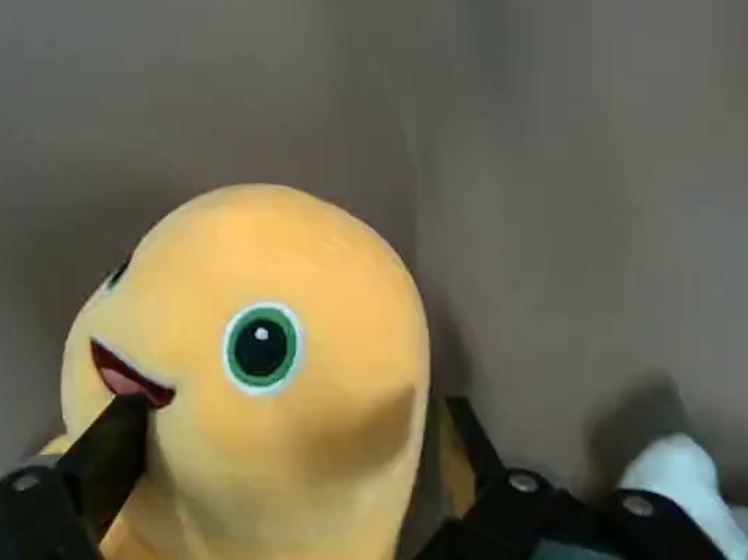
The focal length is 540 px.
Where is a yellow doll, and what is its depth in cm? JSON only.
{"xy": [262, 316], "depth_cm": 13.2}
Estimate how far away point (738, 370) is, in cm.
26.9
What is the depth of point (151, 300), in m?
0.138
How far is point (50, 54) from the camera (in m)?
0.199
